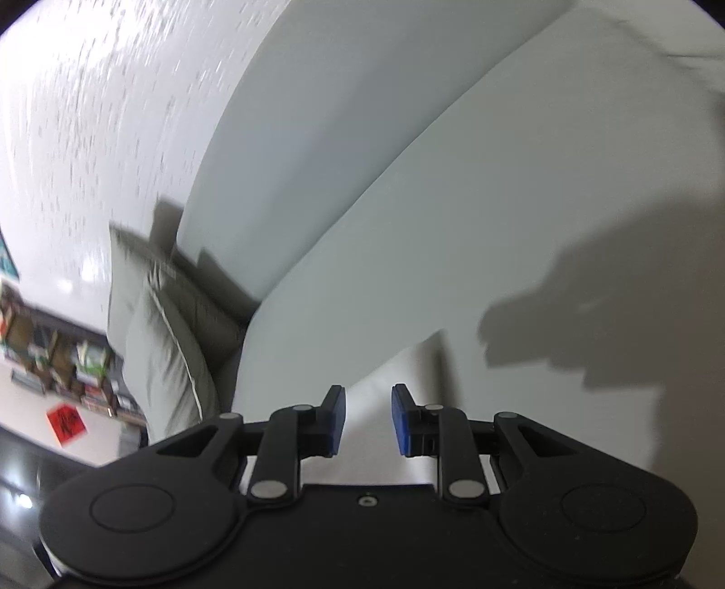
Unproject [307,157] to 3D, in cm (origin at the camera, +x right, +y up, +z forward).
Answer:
(-8.5, 21.5, 41.8)

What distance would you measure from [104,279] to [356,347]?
1.144 m

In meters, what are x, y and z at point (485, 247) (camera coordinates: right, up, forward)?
(0.070, 0.042, 0.196)

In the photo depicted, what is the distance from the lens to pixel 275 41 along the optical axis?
0.312 metres

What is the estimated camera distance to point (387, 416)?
197 mm

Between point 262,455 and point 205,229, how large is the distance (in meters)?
0.631

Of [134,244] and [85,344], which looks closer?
[134,244]

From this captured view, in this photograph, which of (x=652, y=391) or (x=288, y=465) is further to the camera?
(x=652, y=391)

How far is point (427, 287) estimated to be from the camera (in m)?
0.230

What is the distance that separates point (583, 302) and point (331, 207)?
39.1 centimetres

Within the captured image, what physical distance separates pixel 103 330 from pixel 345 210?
149.8cm

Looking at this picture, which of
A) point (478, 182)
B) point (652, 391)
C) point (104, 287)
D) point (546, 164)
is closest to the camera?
point (652, 391)

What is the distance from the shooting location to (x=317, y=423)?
9.7cm

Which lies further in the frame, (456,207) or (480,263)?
(456,207)

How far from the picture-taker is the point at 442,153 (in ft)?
0.881

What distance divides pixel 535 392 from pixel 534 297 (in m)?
0.048

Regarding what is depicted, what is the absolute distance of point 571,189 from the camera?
0.151m

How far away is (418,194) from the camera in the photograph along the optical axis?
0.282m

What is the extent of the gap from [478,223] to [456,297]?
52 mm

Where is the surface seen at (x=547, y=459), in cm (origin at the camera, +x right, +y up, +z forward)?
(3.9, -3.1, 6.3)

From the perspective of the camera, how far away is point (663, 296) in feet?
0.314

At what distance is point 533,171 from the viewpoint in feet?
0.586

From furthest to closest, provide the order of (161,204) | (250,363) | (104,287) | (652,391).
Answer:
(104,287)
(161,204)
(250,363)
(652,391)
